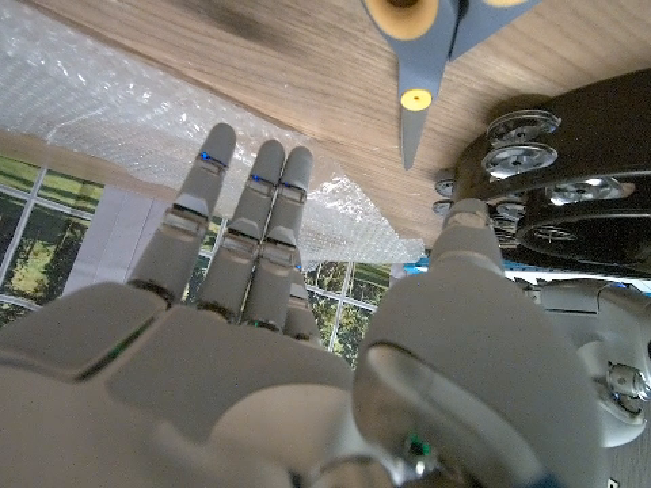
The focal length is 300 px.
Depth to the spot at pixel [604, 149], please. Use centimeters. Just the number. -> 15.2
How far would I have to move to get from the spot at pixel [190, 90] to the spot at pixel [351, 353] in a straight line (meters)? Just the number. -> 0.646
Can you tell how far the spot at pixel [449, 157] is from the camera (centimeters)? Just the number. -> 25.5
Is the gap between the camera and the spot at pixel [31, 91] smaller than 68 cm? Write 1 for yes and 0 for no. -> 1
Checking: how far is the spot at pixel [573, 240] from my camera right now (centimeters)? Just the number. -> 27.5
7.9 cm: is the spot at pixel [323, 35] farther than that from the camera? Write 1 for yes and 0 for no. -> 1
